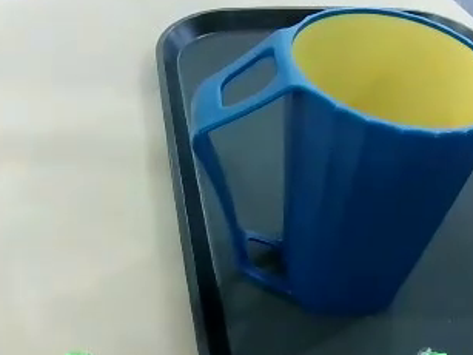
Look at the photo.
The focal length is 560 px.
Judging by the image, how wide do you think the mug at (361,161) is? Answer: 9.6 cm
